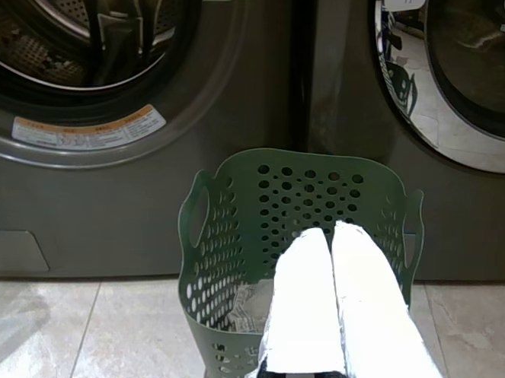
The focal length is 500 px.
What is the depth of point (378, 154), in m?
0.84
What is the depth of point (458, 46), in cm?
69.4
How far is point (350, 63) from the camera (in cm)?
73.0
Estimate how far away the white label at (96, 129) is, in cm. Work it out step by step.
Physical size ≈ 25.1 cm
Edge pixels: (13, 137), (165, 123)
Apparent size = √((165 - 13)² + (137 - 123)²) = 153 px
Depth = focal length × physical size / apparent size = 500 × 25.1 / 153 = 82.0 cm
